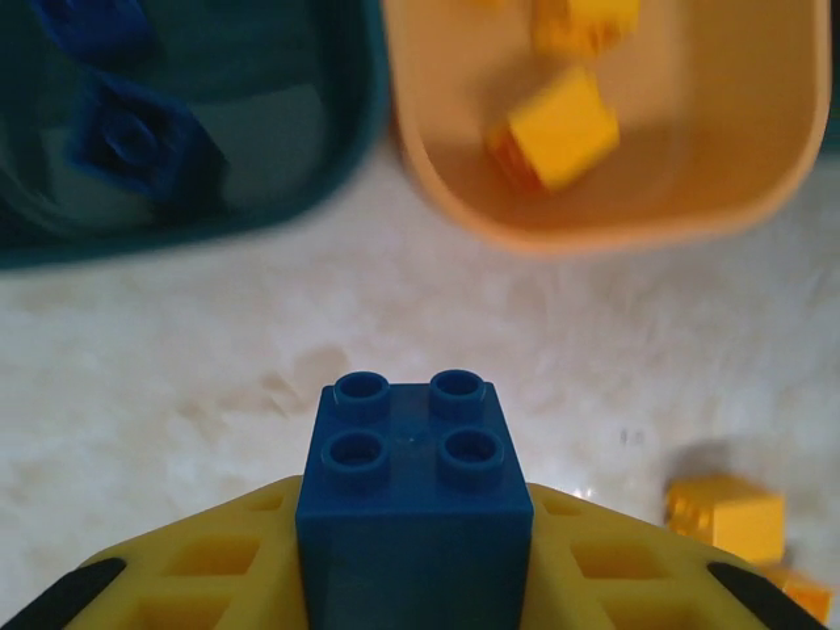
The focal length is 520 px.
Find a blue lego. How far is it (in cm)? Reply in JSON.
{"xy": [415, 512], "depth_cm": 6.7}
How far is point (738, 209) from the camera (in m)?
0.190
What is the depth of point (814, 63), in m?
0.190
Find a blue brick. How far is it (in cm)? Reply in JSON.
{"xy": [138, 138], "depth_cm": 17.4}
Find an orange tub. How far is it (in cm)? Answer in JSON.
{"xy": [718, 88], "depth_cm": 23.3}
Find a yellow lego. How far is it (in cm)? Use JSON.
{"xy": [722, 511], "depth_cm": 23.8}
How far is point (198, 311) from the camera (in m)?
0.221
